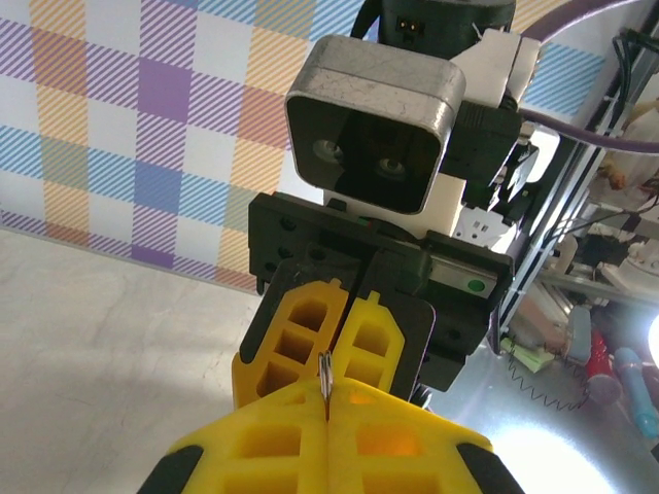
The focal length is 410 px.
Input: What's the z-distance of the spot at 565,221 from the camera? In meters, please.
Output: roughly 0.668 m
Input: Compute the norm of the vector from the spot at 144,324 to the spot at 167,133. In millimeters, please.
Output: roughly 333 mm
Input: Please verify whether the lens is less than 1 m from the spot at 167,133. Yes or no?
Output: yes
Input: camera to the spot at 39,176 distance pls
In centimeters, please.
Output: roughly 76.2 cm
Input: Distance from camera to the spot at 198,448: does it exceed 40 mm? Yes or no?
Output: yes
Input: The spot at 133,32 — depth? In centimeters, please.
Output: roughly 63.8 cm
